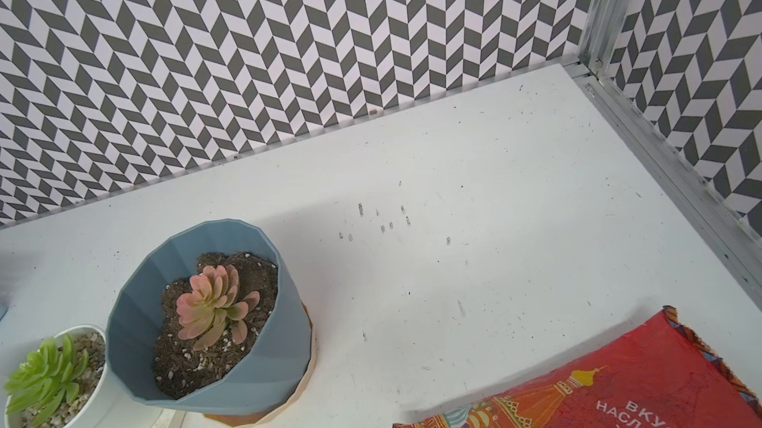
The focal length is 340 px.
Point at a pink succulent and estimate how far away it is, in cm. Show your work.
Pixel: (209, 307)
Endpoints: (177, 310), (257, 304)
Span in pixels = sqrt((257 - 177)^2 + (310 - 304)^2) = 80 px
Physical span: about 5.8 cm
Distance = focal length * physical span / span in pixels = 340 * 5.8 / 80 = 24.6 cm
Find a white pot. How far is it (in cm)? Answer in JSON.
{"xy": [113, 418], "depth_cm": 27.5}
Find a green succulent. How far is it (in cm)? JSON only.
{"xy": [42, 385], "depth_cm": 25.8}
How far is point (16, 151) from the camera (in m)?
0.513
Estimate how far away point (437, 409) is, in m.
0.279
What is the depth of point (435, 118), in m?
0.462
